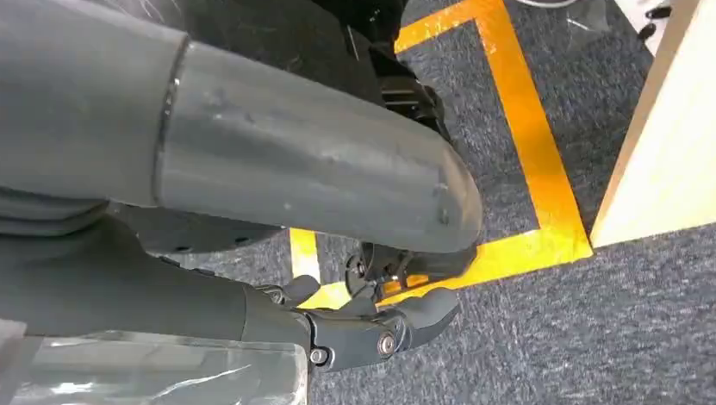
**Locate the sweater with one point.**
Not in this picture.

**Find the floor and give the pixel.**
(597, 323)

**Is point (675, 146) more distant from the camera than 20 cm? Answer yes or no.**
Yes.

